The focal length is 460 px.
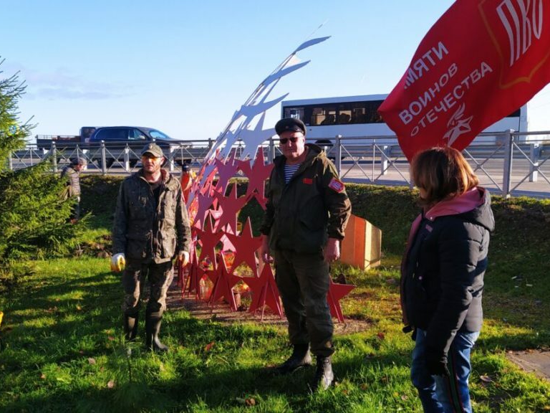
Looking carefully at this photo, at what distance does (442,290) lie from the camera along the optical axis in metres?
2.04

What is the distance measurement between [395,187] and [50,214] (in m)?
7.64

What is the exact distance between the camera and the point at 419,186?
220cm

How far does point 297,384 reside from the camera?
344 cm

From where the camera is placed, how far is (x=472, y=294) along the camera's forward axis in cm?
212

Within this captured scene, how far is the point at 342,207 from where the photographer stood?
10.8ft

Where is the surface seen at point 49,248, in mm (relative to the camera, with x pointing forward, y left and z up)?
(5787, 2849, -528)

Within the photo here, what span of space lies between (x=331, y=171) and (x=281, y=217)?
1.63 ft

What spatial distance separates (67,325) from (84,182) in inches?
471

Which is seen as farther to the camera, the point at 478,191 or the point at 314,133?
the point at 314,133

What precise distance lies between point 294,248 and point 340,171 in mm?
12473

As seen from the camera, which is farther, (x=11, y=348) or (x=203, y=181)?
(x=203, y=181)

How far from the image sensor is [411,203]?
32.4ft

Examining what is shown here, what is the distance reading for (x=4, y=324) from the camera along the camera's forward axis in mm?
5101

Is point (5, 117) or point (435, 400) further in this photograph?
point (5, 117)

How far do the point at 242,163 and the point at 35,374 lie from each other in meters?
2.86

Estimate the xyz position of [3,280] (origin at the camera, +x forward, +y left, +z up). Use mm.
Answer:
(6283, 3727, -1016)

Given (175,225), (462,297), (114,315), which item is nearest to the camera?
(462,297)

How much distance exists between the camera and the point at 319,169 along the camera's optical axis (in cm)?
338

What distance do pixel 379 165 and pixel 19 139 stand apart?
15.9 meters

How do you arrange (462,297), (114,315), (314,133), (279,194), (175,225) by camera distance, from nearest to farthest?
(462,297)
(279,194)
(175,225)
(114,315)
(314,133)

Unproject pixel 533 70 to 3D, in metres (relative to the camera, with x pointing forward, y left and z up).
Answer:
(2.78, -1.53, 0.81)

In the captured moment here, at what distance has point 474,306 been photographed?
2253 millimetres
